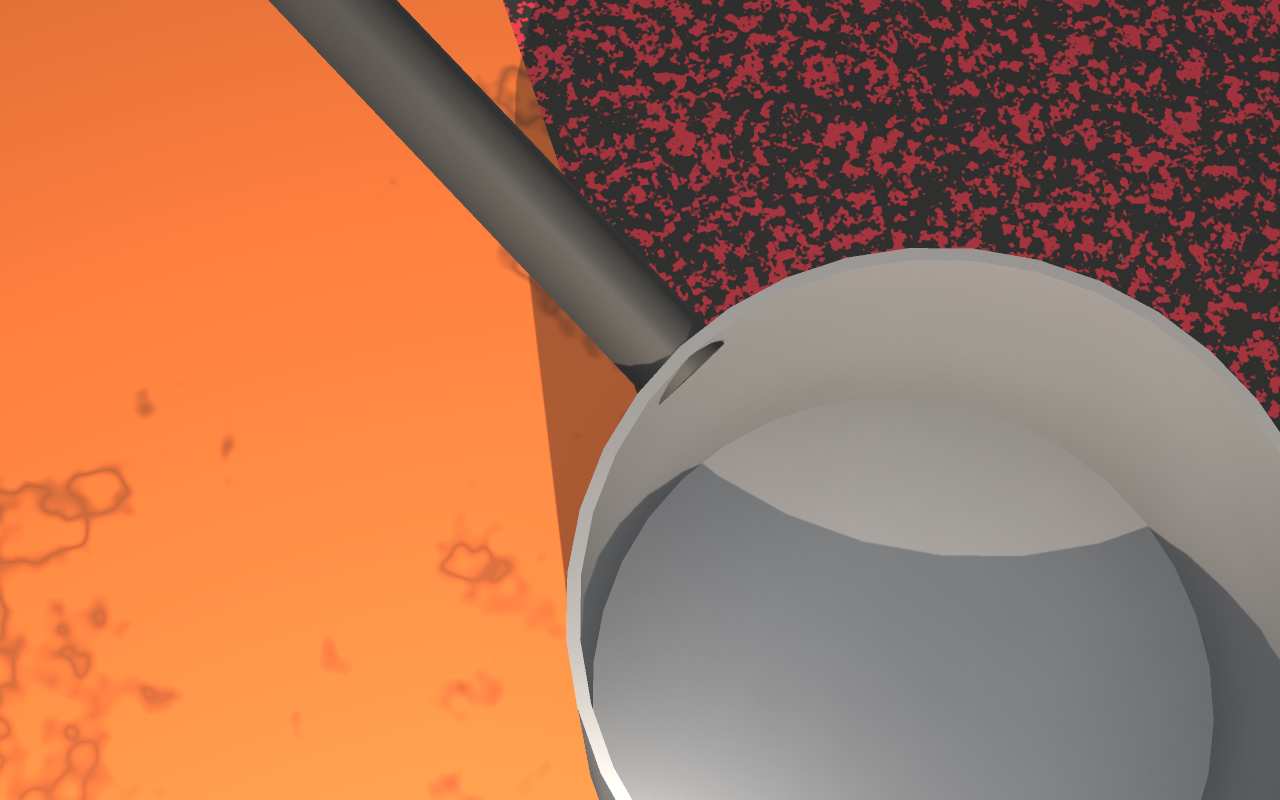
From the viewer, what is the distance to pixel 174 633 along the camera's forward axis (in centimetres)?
58.0

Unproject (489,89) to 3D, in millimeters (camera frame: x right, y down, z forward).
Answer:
(-42, -87, 631)

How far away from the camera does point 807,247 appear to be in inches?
24.31

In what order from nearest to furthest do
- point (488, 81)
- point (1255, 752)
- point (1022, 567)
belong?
point (1255, 752) → point (1022, 567) → point (488, 81)

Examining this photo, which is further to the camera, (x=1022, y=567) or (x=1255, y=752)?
(x=1022, y=567)

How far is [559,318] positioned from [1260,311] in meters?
0.191

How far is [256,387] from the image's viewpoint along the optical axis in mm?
602

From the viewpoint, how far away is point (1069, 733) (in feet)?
1.876

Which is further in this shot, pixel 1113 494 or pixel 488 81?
pixel 488 81

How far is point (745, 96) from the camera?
0.632 metres

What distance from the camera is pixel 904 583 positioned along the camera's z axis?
0.583 metres

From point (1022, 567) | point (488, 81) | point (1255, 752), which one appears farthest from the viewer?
point (488, 81)

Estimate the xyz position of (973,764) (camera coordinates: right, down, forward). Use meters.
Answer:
(0.084, 0.092, 0.569)

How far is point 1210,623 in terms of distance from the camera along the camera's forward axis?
0.572 metres

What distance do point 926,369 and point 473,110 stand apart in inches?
5.65

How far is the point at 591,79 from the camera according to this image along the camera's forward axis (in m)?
0.632

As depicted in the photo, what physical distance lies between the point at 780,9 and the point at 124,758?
27.4cm

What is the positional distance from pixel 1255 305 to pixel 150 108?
1.017 ft

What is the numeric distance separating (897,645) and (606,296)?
5.28 inches

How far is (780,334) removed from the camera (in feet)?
1.760

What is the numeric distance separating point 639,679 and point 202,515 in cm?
12.3

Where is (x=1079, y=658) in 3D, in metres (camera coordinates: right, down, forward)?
(0.113, 0.066, 0.578)
